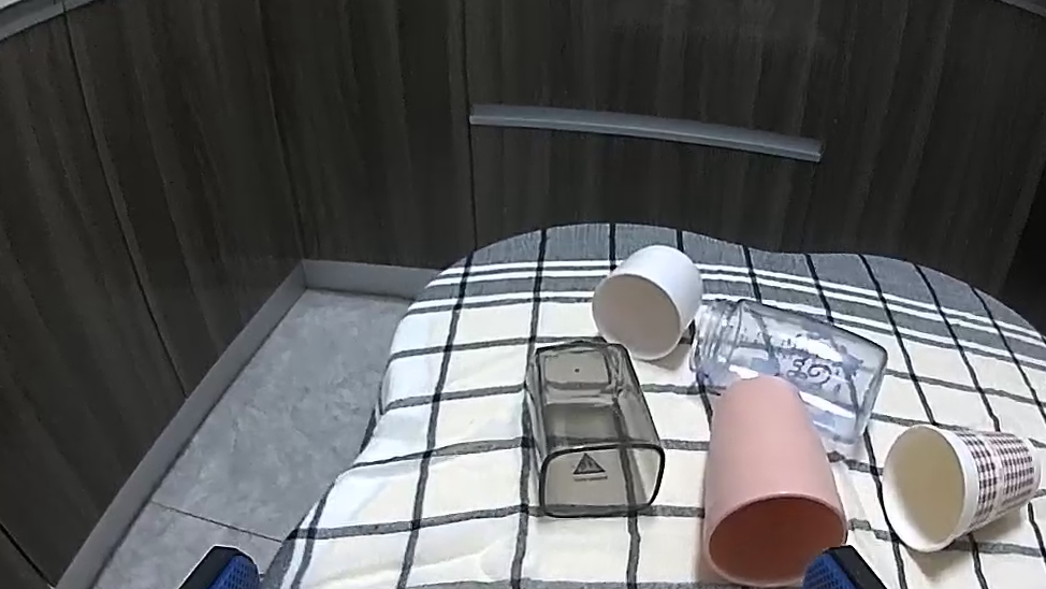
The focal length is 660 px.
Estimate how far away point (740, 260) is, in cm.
57.8
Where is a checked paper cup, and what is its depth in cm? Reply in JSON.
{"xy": [957, 484], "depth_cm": 30.2}
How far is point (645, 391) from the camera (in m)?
0.45
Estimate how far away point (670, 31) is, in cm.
90.6
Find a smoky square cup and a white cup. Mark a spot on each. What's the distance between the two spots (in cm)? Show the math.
Smoky square cup: pixel (591, 431), depth ≈ 39.5 cm
White cup: pixel (647, 300), depth ≈ 44.3 cm
Difference across the image ≈ 9.4 cm
Depth difference = 44.3 − 39.5 = 4.8 cm
Distance = √(difference across the image² + depth difference²) = √(9.4² + 4.8²) = 10.6 cm
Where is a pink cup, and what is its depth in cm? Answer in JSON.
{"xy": [766, 489], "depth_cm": 29.3}
